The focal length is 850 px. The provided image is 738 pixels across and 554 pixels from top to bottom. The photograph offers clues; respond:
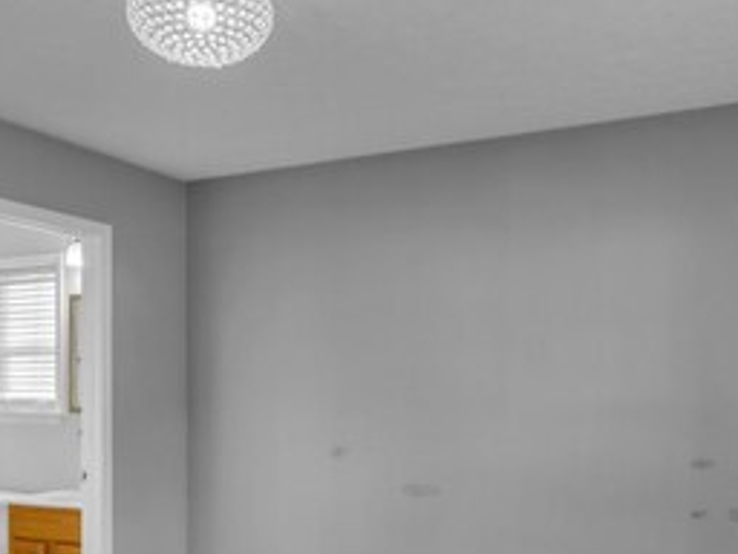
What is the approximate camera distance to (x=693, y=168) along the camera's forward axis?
3.59 m

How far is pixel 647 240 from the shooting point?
3631 mm

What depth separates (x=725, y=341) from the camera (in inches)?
135

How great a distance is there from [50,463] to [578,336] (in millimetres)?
3501

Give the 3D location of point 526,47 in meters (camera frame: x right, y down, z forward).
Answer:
(0.52, -0.75, 2.96)

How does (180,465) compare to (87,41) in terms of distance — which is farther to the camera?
(180,465)

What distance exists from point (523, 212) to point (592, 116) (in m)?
0.50

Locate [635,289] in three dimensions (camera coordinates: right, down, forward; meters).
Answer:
(1.12, 0.07, 3.62)

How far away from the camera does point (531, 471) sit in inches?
147

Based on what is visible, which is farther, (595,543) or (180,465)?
(180,465)

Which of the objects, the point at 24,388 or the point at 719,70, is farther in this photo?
the point at 24,388

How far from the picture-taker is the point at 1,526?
16.4 feet

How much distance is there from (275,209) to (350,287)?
2.00 ft

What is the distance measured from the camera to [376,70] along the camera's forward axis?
3.15 m

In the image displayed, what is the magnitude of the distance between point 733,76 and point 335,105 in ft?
4.89

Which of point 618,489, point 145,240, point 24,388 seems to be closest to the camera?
point 618,489

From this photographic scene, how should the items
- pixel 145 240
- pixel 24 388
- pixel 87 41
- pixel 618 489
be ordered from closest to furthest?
pixel 87 41 < pixel 618 489 < pixel 145 240 < pixel 24 388

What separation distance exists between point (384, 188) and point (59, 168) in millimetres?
1509

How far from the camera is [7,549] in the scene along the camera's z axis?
470 centimetres

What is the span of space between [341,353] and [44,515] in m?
1.75

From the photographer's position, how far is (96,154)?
4.14 metres

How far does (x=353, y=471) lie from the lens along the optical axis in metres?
4.14

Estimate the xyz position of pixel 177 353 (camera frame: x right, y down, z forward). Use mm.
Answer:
(-1036, 427, 4569)
